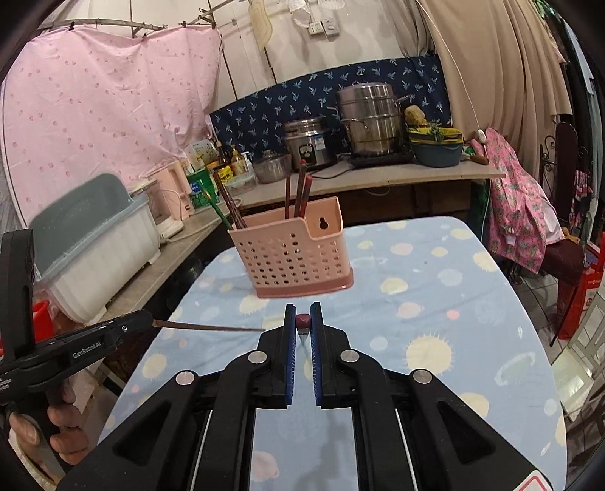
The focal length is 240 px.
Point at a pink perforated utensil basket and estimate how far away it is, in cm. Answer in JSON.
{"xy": [299, 256], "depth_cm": 37.7}
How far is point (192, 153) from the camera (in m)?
1.170
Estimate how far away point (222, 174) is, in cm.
117.6
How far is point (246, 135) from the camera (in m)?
1.322
